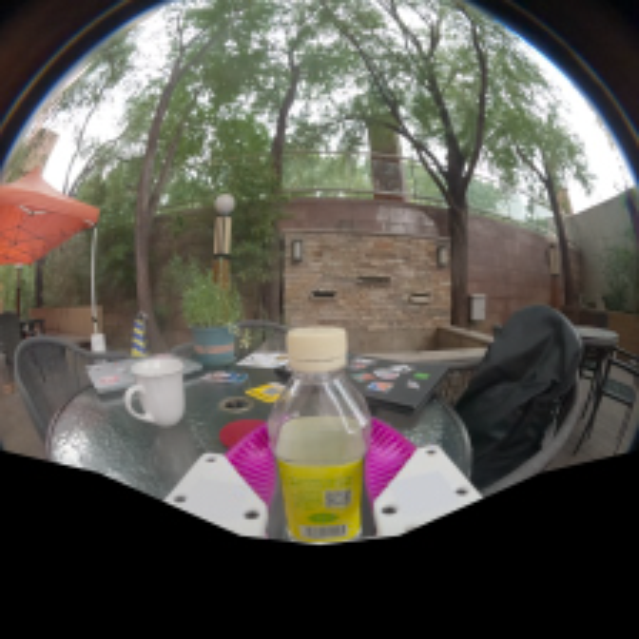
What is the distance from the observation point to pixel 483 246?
3.416 meters

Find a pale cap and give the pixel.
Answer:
(318, 349)

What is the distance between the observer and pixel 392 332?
11.990 ft

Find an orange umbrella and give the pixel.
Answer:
(35,218)

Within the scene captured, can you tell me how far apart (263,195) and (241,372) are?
2870 millimetres

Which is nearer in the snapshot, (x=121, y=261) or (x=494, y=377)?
(x=494, y=377)

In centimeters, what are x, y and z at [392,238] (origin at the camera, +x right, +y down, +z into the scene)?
(105.5, -118.6, 346.8)

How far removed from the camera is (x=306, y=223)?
10.694ft

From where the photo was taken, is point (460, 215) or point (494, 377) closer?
point (494, 377)

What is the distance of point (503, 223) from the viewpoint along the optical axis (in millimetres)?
3357

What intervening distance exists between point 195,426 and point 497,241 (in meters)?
4.789

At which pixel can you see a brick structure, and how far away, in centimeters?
(366, 263), 345.7 centimeters

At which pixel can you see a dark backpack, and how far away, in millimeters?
[523,386], 355 millimeters

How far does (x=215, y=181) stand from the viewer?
2789 millimetres

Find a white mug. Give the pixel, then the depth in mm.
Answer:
[155,389], 298 mm

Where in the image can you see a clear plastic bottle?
(318, 443)

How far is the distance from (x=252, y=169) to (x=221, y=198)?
807mm

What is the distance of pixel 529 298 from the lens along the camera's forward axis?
12.232 ft

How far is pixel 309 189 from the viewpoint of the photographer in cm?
316.1

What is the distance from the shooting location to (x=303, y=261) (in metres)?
3.311

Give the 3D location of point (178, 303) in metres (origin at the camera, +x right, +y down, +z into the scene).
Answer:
(-1.942, -0.195, 2.994)

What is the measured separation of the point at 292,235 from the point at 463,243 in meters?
2.696
